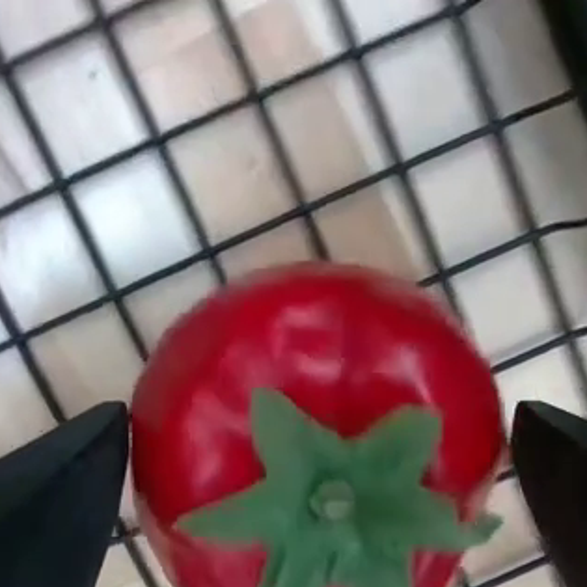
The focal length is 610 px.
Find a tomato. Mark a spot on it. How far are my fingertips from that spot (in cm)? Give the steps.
Where the fingertips would meet: pixel (336, 433), depth ≈ 10.9 cm
Tomato: pixel (321, 438), depth ≈ 9.0 cm
Forward = object depth - fingertip depth = 9.0 - 10.9 = -1.9 cm
Right of the fingertips ≈ -0.4 cm
Down from the fingertips ≈ -0.2 cm
Straight-line distance = √(forward² + right² + down²) = √((-1.9)² + (-0.4)² + (-0.2)²) = 2.0 cm
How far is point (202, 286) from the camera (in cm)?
14.8
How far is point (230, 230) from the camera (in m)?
0.15
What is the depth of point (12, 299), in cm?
14.6
